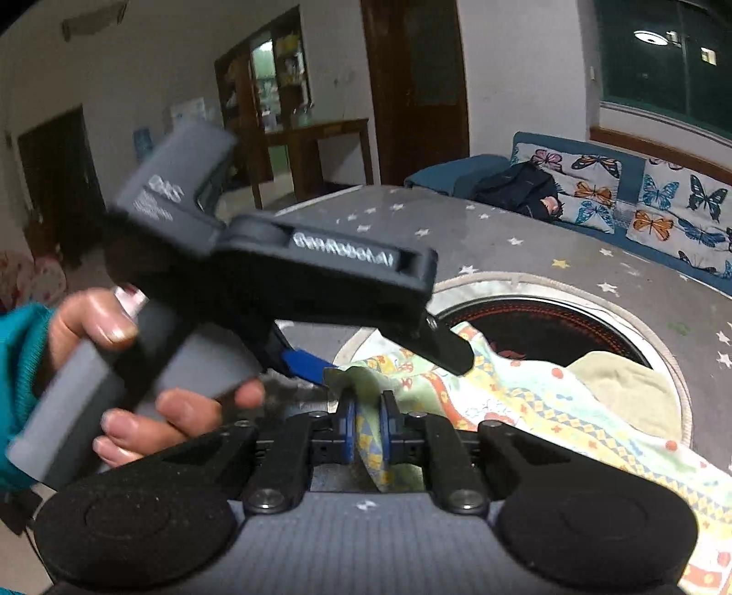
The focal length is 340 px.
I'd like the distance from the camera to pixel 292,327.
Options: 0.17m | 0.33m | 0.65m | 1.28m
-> 0.33m
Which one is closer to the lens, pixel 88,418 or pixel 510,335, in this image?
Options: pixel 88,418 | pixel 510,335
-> pixel 88,418
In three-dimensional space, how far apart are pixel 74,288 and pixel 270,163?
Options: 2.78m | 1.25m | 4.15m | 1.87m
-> 2.78m
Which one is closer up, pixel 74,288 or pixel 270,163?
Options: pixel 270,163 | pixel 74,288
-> pixel 74,288
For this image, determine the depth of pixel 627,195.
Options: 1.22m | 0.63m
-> 1.22m
